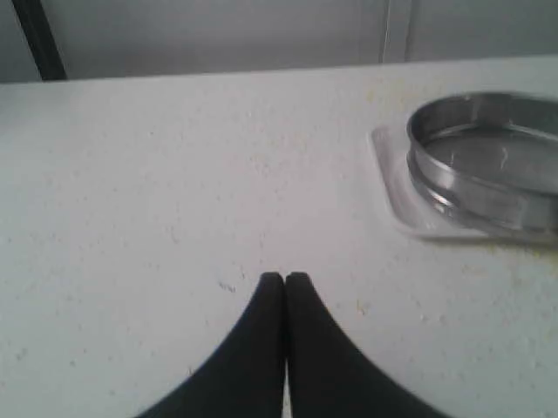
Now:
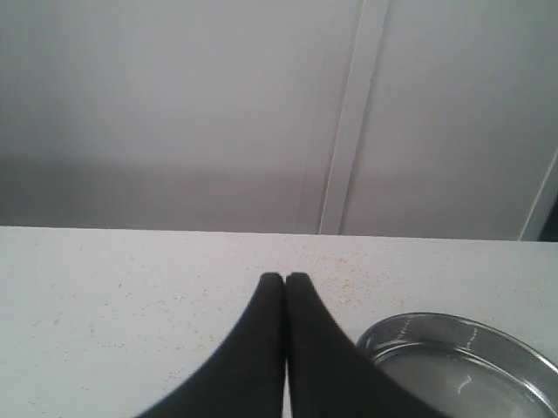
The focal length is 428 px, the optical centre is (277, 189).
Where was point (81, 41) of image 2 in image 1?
out of view
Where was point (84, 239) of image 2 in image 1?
[157, 88]
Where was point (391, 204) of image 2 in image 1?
[450, 63]
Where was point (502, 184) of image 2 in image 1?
out of view
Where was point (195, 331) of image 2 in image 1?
[263, 136]
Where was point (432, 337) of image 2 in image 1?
[486, 119]
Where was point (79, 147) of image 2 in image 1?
[138, 33]
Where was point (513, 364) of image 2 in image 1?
out of view
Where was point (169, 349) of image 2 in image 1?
[242, 148]
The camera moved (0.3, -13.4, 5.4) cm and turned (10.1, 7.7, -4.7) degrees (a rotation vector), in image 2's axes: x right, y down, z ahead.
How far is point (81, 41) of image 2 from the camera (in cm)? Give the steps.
Same point in image 1: out of view, so can't triangulate
Depth by eye ≈ 93.4 cm
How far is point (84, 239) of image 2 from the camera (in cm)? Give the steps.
Same point in image 1: (157, 88)
Lens distortion: small
With the camera's turn undone = (157, 88) rotated by (-10.1, -7.7, 4.7) degrees = (102, 150)
Parallax in y = 150 - 239 = -89 px
Pixels from centre = 150 - 189 = -39 px
Depth = (focal length × move down - pixels from centre × move ahead) / parallax = (428 × (-13.4) - (-39) × 5.4) / (-89) = (-5735.2 - (-210.6)) / (-89) = -5524.6 / (-89) = 62.1 cm
